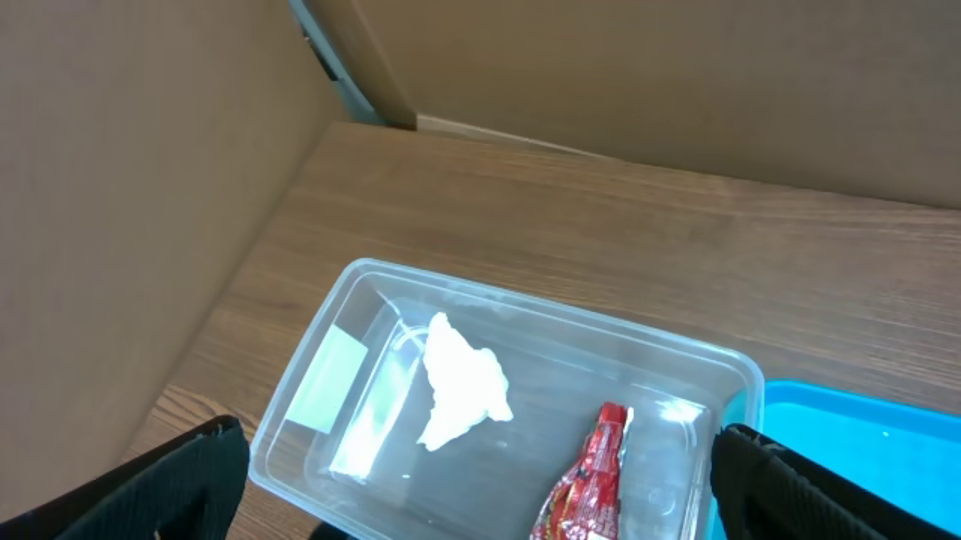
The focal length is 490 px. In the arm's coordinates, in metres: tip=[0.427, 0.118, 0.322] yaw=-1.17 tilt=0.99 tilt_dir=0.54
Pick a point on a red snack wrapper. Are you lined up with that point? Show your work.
Red snack wrapper: at (578, 516)
Where the gripper would land if it went straight down: (565, 519)
Error right in the image ≈ 0.009 m
Error up in the image ≈ 0.001 m
Image right, in the arm's axes = (cos(yaw), sin(yaw)) = (cos(-1.17), sin(-1.17)) = (0.390, -0.921)
Image up, in the arm's axes = (-sin(yaw), cos(yaw)) = (0.921, 0.390)
Move = error right × image right + error up × image up = 0.009 × (0.390, -0.921) + 0.001 × (0.921, 0.390) = (0.004, -0.008) m
New position = tip + move = (0.427, 0.118) + (0.004, -0.008) = (0.431, 0.110) m
Length of the move = √(0.004² + (-0.008)²) = 0.009 m
Lined up (within 0.02 m)? 0.009 < 0.02, so yes
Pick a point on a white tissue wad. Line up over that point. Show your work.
White tissue wad: at (466, 375)
Where the gripper would land if it went straight down: (565, 519)
Error right in the image ≈ -0.070 m
Error up in the image ≈ 0.104 m
Image right, in the arm's axes = (cos(yaw), sin(yaw)) = (cos(-1.17), sin(-1.17)) = (0.390, -0.921)
Image up, in the arm's axes = (-sin(yaw), cos(yaw)) = (0.921, 0.390)
Move = error right × image right + error up × image up = -0.070 × (0.390, -0.921) + 0.104 × (0.921, 0.390) = (0.068, 0.105) m
New position = tip + move = (0.427, 0.118) + (0.068, 0.105) = (0.495, 0.223) m
Length of the move = √(0.068² + 0.105²) = 0.125 m
Lined up before the move (within 0.02 m)? 0.125 ≥ 0.02, so no
